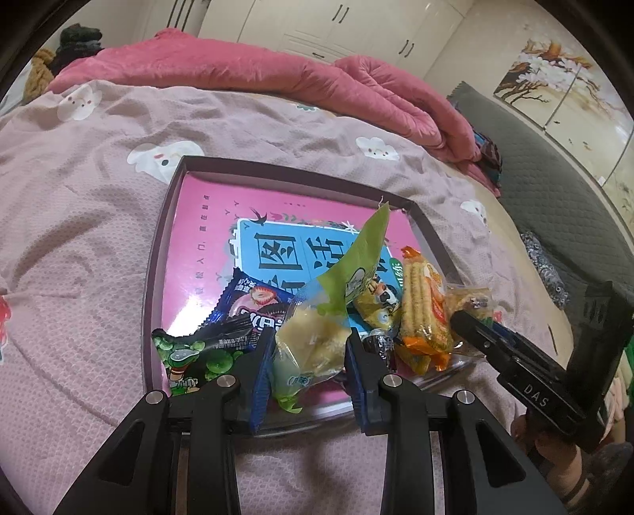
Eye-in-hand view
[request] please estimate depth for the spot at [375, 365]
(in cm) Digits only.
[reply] 8.6
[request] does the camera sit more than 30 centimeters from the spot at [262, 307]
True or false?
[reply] false
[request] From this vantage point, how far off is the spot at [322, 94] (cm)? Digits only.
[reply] 54.1
